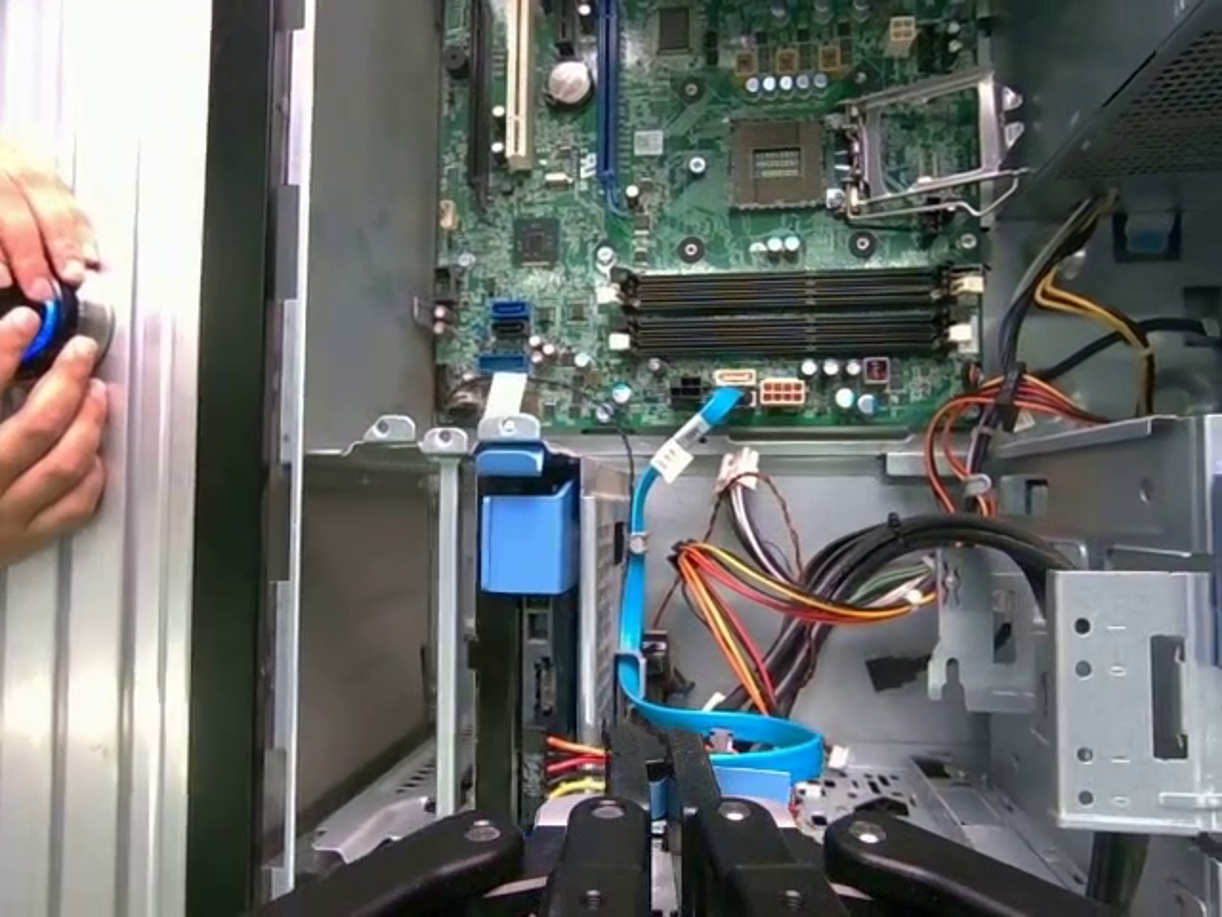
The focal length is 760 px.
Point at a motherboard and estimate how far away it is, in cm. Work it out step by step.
Position in the image: (684, 214)
Opposite edges: (440, 216), (980, 216)
Apparent size = 980 - 440 = 540 px
Actual size: about 24.0 cm
Distance = focal length * actual size / apparent size = 760 * 24.0 / 540 = 33.8 cm
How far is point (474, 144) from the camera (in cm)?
34.7
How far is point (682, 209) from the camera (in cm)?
34.2
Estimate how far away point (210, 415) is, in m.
0.199
